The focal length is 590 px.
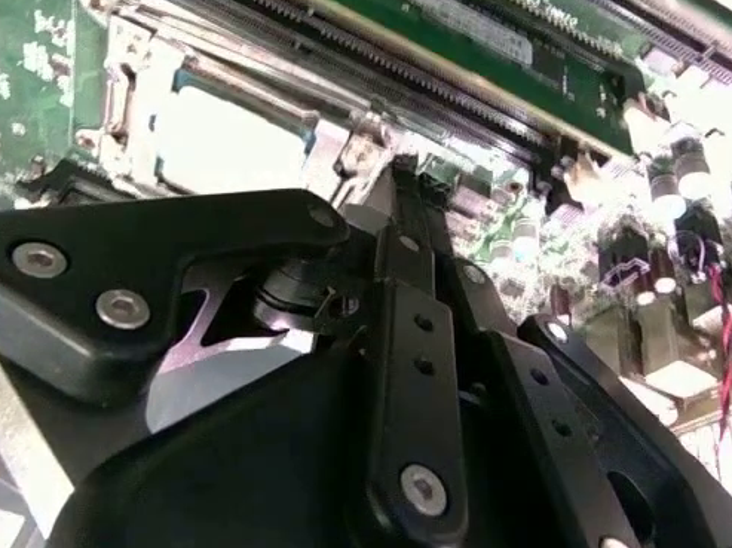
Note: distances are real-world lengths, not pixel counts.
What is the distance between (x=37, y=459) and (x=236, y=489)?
24 millimetres

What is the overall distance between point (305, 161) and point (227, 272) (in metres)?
0.08

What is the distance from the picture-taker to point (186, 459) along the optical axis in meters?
0.06

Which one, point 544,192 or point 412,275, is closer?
point 412,275

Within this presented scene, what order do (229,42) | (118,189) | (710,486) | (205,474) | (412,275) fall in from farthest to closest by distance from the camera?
(118,189) > (229,42) > (412,275) > (710,486) > (205,474)

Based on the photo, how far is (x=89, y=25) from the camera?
0.518 feet

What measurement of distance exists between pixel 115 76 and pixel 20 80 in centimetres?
4.2

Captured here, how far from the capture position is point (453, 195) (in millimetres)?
170

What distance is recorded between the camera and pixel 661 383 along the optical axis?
0.19 meters

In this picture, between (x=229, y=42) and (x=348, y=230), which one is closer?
(x=348, y=230)

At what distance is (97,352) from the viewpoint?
2.61 inches

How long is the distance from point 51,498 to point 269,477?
2.5cm

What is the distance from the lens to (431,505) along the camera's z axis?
6.3 centimetres

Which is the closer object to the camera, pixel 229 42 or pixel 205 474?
pixel 205 474

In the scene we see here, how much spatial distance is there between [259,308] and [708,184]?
117mm

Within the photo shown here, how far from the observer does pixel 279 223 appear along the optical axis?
0.10 meters

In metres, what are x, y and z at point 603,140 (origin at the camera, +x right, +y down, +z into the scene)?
(0.047, -0.027, 0.117)

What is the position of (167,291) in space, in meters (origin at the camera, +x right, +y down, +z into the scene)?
(-0.026, 0.002, 0.078)

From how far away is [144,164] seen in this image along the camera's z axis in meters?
0.19

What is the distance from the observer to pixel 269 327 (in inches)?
4.47

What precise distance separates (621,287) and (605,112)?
91 mm

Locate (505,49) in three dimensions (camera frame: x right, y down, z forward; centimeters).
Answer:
(2.8, -4.6, 11.7)

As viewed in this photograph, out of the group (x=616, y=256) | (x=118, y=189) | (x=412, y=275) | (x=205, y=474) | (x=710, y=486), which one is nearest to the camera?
(x=205, y=474)
